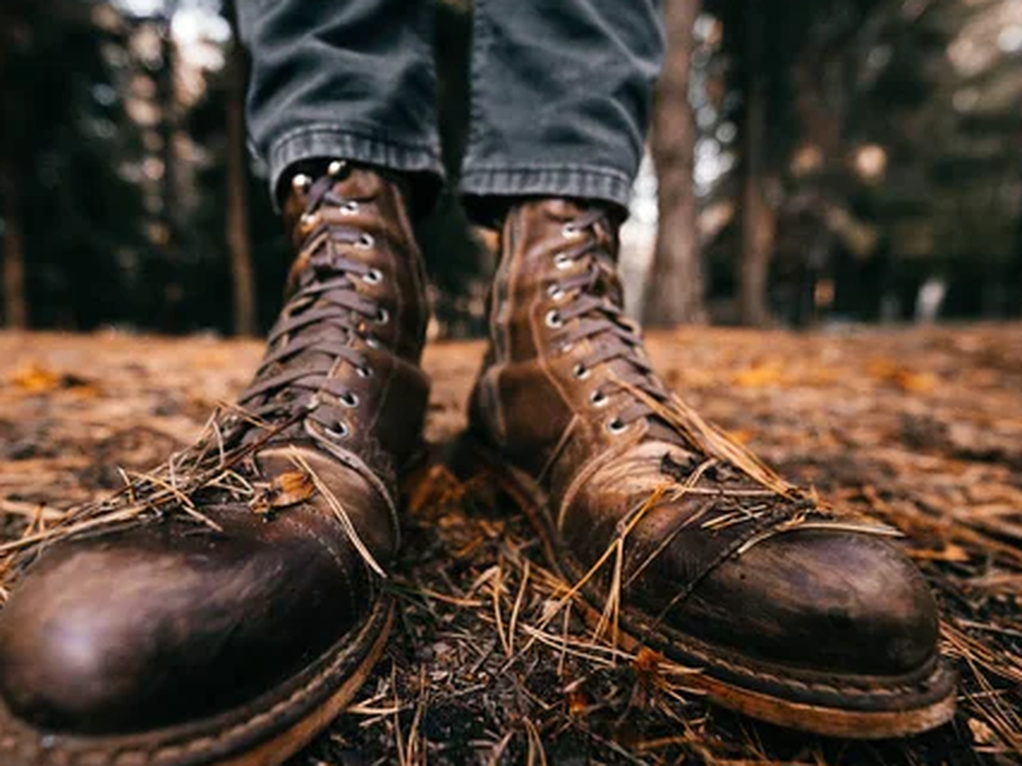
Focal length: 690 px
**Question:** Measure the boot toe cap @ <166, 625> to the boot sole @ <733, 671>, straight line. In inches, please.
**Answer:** 7 inches

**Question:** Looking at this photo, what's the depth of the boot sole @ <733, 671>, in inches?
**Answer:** 9 inches

